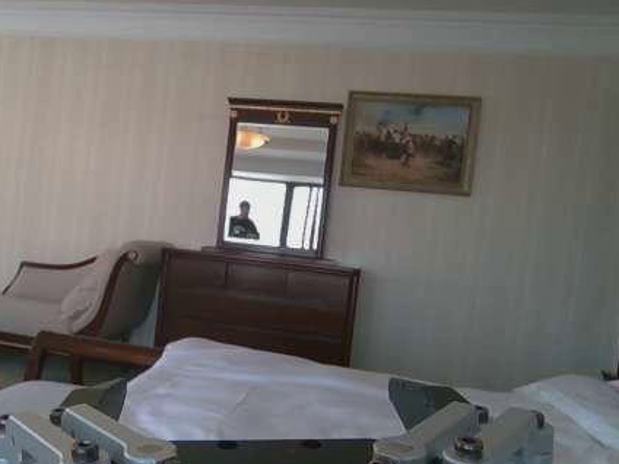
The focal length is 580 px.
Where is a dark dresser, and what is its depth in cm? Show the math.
Position in the image: (256, 301)
Opposite edges: (159, 294), (353, 314)
Span in pixels = sqrt((353 - 159)^2 + (314 - 294)^2) = 195 px
Actual span: about 113.1 cm
Depth = focal length * actual span / span in pixels = 580 * 113.1 / 195 = 336.4 cm
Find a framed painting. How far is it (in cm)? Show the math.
Position in the image: (408, 142)
Opposite edges: (345, 136), (473, 147)
Span in pixels = sqrt((473 - 345)^2 + (147 - 136)^2) = 128 px
Actual span: about 77.2 cm
Depth = focal length * actual span / span in pixels = 580 * 77.2 / 128 = 349.8 cm
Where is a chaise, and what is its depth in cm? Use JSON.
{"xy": [100, 295], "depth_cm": 323.4}
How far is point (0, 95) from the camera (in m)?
4.12
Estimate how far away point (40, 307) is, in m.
3.56
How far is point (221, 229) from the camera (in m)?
3.77
